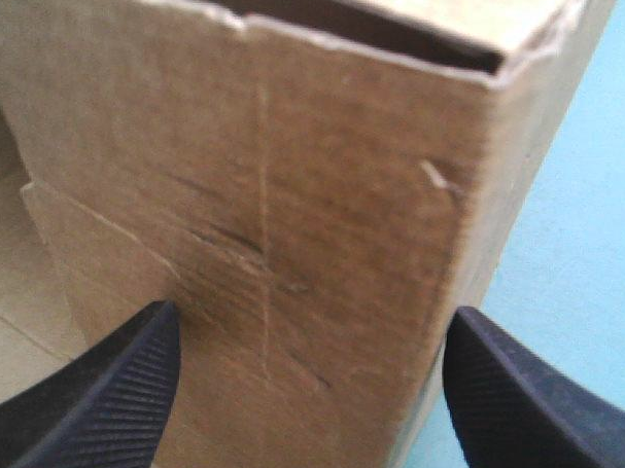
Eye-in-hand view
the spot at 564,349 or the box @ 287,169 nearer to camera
box @ 287,169
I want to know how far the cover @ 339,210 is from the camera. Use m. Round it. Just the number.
0.08
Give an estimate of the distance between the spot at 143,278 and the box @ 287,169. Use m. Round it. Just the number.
0.07
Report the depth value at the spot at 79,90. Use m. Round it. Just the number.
0.10
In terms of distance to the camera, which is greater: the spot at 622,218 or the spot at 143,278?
spot at 622,218
